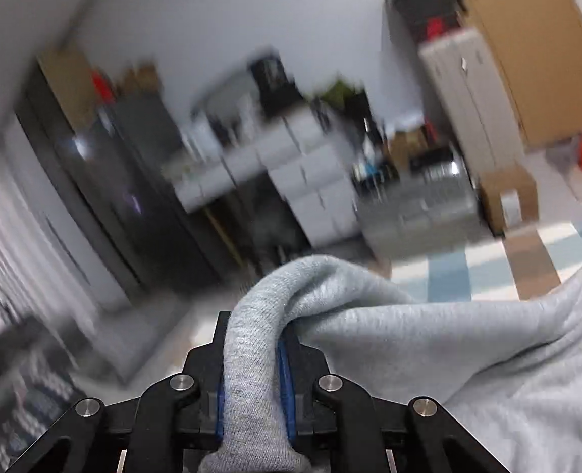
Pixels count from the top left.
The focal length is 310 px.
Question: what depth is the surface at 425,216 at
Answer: Depth: 101.4 centimeters.

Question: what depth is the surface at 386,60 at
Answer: Depth: 133.1 centimeters.

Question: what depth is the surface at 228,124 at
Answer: Depth: 149.1 centimeters.

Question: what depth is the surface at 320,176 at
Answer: Depth: 132.4 centimeters.

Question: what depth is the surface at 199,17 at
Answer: Depth: 146.4 centimeters.

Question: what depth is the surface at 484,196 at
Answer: Depth: 97.7 centimeters.

